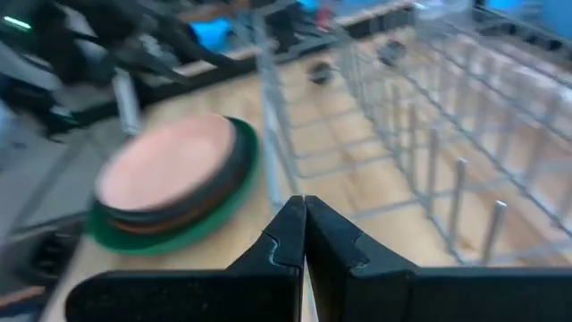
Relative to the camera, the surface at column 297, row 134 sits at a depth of 17.3 in.
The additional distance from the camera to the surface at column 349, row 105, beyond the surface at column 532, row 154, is 6.2 in.
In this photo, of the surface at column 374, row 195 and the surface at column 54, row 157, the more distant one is the surface at column 54, row 157.
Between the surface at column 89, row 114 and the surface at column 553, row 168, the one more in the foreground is the surface at column 553, row 168.
